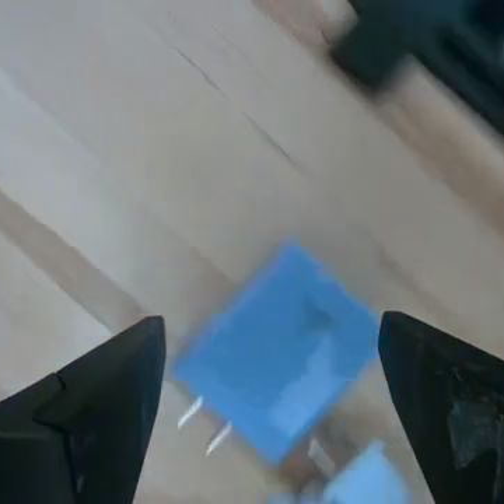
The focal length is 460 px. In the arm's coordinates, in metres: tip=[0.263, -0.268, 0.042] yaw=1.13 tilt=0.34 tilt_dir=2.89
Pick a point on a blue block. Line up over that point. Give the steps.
Blue block: at (272, 361)
Spot straight below the gripper: (276, 316)
Gap right in the picture ~ -0.001 m
Gap up in the picture ~ -0.014 m
Picture right, in the arm's axes = (cos(yaw), sin(yaw)) = (cos(1.13), sin(1.13)) = (0.427, 0.904)
Picture up, in the arm's axes = (-sin(yaw), cos(yaw)) = (-0.904, 0.427)
Move = gap right * picture right + gap up * picture up = -0.001 * (0.427, 0.904) + (-0.014) * (-0.904, 0.427) = (0.012, -0.007) m
New position = tip + move = (0.263, -0.268) + (0.012, -0.007) = (0.275, -0.275) m
Distance to move = sqrt(0.012**2 + (-0.007)**2) = 0.014 m
Lined up to begin with (within 0.02 m)? 0.014 < 0.02, so yes
